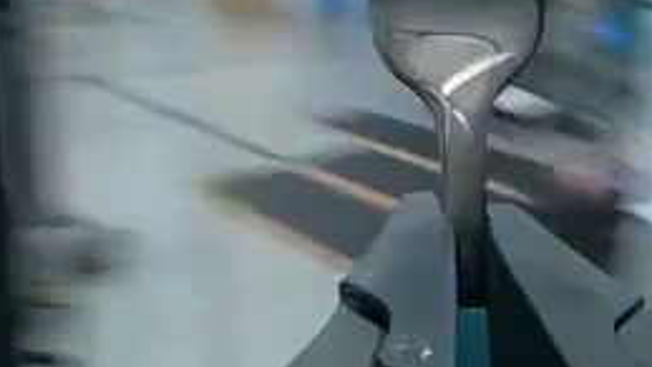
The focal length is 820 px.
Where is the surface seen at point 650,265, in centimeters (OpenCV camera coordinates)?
(117.6, 29.6, 289.3)

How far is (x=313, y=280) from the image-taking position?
2766 mm

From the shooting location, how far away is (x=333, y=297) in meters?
2.655

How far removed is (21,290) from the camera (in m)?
1.517

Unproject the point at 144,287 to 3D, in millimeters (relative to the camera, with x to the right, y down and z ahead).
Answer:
(-569, 325, 2693)

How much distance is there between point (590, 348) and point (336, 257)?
2.855 metres

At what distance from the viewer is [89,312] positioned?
2537 mm

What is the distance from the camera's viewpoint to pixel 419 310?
7.5 cm

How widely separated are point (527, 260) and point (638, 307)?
0.048ft

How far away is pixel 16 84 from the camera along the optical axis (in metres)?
1.353

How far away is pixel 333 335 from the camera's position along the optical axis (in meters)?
0.072

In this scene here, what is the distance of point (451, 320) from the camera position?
0.074m

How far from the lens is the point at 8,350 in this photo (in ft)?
5.004

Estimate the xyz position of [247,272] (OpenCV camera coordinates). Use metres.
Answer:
(-0.254, 0.292, 2.797)
